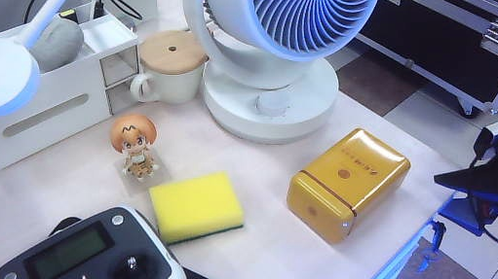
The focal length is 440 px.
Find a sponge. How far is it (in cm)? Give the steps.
Location: (194, 208)
Endpoints: (156, 216), (236, 197)
Span in pixels = sqrt((236 - 156)^2 + (216 - 197)^2) = 82 px
Physical span: about 9.8 cm
Depth = focal length * physical span / span in pixels = 440 * 9.8 / 82 = 52.6 cm
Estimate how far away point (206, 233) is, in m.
0.530
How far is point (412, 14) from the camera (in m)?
1.772
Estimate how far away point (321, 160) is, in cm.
54.6
